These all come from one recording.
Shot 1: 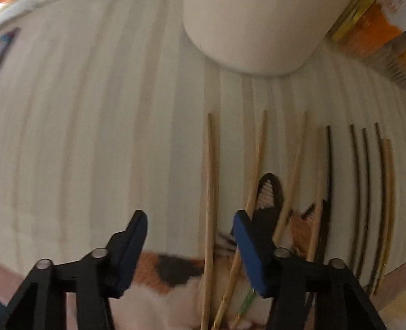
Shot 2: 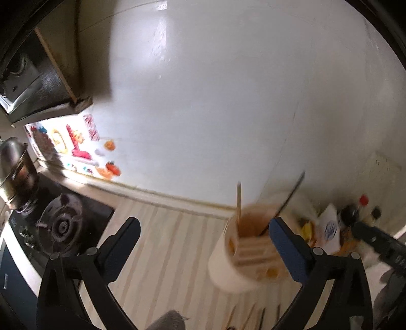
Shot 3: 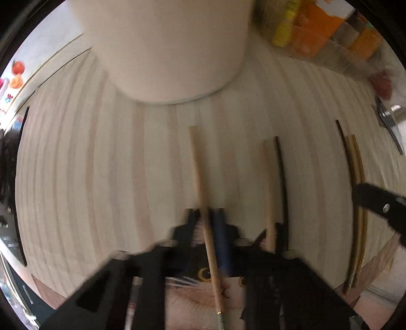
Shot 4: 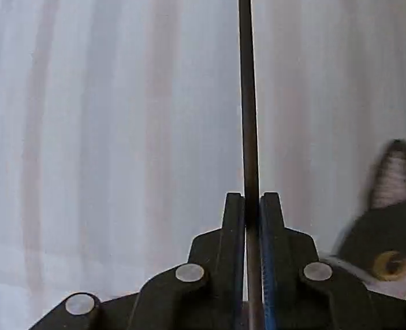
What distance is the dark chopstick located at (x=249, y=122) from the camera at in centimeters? 13.0
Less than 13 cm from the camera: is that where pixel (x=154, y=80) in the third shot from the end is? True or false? false
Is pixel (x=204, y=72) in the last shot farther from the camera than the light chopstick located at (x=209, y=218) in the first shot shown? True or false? true
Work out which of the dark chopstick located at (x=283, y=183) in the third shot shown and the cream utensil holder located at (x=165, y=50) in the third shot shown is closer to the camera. cream utensil holder
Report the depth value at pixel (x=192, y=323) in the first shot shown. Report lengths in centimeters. 14.1
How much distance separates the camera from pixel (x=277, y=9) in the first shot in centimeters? 9.7
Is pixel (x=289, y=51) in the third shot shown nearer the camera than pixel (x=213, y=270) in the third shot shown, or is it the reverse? pixel (x=213, y=270) in the third shot shown
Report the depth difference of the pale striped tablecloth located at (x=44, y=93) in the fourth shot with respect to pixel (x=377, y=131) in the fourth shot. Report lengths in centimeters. 3.1
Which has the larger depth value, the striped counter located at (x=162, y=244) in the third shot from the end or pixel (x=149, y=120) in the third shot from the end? striped counter located at (x=162, y=244) in the third shot from the end
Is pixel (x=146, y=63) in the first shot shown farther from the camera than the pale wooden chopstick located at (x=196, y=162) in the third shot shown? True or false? true
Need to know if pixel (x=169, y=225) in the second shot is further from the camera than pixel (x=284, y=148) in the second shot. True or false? true
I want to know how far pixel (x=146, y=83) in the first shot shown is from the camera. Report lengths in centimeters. 17.4
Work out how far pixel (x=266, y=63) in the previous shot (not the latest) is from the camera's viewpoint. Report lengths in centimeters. 14.4
